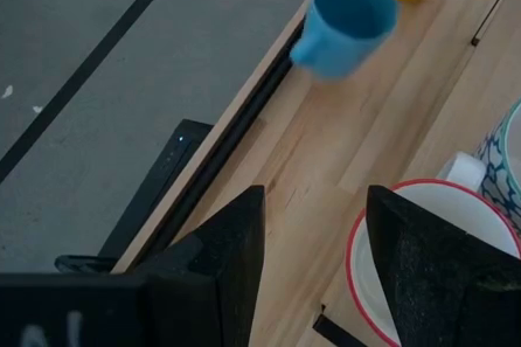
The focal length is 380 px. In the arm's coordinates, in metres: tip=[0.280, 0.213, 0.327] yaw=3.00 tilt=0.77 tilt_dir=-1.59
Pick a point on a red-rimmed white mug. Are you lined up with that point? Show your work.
Red-rimmed white mug: at (458, 212)
Spot straight below the gripper: (335, 280)
Gap right in the picture ≈ 0.065 m
Gap up in the picture ≈ 0.016 m
Picture right, in the arm's axes = (cos(yaw), sin(yaw)) = (cos(3.00), sin(3.00)) = (-0.990, 0.141)
Picture up, in the arm's axes = (-sin(yaw), cos(yaw)) = (-0.141, -0.990)
Move = gap right · picture right + gap up · picture up = 0.065 · (-0.990, 0.141) + 0.016 · (-0.141, -0.990) = (-0.067, -0.007) m
New position = tip + move = (0.280, 0.213) + (-0.067, -0.007) = (0.213, 0.206) m
Length of the move = √((-0.067)² + (-0.007)²) = 0.067 m
Lined up (within 0.02 m)? 0.067 ≥ 0.02, so no
